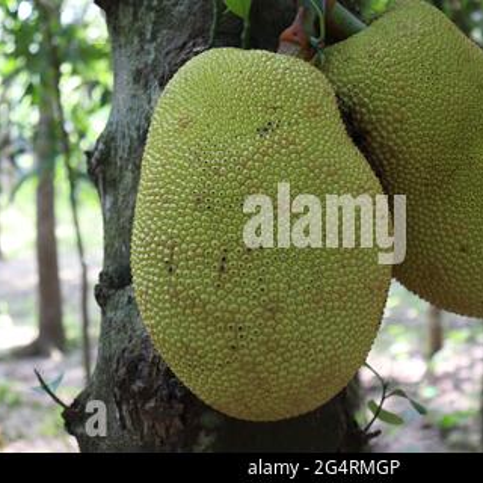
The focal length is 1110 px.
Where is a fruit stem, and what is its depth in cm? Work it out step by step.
Location: (296, 38)
Edges: (295, 56), (299, 6)
Size in pixels = √((299 - 295)² + (56 - 6)²) = 50 px
Physical size ≈ 5.6 cm
Depth = focal length · physical size / size in pixels = 1110 · 5.6 / 50 = 124.3 cm
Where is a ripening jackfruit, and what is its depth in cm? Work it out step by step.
Location: (207, 257)
Edges: (228, 49), (270, 420)
Size in pixels = √((270 - 228)² + (420 - 49)²) = 373 px
Physical size ≈ 36.2 cm
Depth = focal length · physical size / size in pixels = 1110 · 36.2 / 373 = 107.7 cm
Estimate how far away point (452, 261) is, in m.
1.239
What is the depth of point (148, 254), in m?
1.093
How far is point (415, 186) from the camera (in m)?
1.254
